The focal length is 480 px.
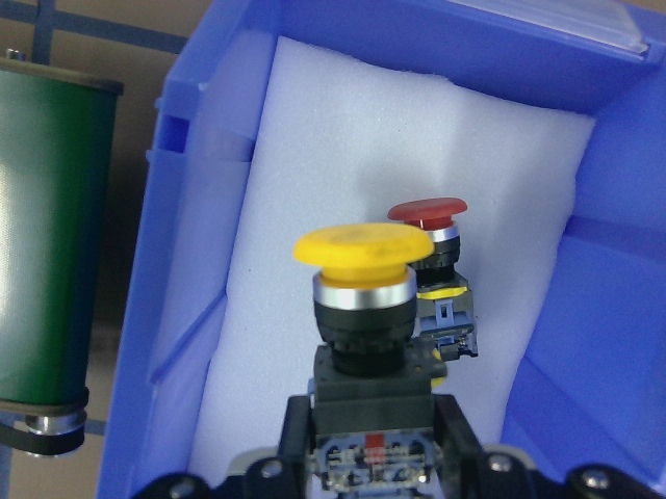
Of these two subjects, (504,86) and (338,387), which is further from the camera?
(504,86)

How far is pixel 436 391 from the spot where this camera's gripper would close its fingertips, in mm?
130

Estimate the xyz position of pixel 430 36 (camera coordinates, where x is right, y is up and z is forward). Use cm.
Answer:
(4.4, 9.9, 22.5)

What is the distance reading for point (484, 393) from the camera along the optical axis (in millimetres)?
282

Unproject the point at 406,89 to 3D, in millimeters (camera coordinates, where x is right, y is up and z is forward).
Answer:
(37, 83, 251)

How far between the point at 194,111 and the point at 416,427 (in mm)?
114

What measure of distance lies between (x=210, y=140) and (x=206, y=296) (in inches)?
3.20

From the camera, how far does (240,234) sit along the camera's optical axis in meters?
0.260

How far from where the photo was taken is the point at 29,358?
22.3 centimetres

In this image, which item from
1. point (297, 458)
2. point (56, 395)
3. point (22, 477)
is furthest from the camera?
point (22, 477)

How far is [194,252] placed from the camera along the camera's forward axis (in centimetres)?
18.0

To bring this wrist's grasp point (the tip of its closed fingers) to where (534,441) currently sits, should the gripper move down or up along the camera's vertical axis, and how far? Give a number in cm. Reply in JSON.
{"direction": "down", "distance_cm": 4.3}

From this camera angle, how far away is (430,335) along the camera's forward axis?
0.234 m

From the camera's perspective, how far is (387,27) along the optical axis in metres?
0.224

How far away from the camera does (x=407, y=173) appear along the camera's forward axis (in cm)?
25.8

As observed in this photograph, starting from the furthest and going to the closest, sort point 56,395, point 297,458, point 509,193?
point 509,193 > point 56,395 > point 297,458

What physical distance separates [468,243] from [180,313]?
0.159 metres

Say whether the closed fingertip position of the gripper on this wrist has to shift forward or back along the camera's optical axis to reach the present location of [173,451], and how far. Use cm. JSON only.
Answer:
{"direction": "forward", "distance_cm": 6.1}

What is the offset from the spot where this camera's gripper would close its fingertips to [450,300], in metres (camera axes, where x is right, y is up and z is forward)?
(0.043, 0.033, 0.071)

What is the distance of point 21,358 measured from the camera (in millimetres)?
222

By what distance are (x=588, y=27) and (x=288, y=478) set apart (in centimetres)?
22.2

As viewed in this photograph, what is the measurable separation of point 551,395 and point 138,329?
0.204 metres

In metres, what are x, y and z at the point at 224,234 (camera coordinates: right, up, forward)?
(-0.052, 0.007, 0.228)

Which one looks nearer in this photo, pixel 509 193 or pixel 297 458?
pixel 297 458

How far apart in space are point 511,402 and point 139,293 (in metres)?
0.222

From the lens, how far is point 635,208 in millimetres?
217

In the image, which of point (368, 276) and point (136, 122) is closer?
point (368, 276)
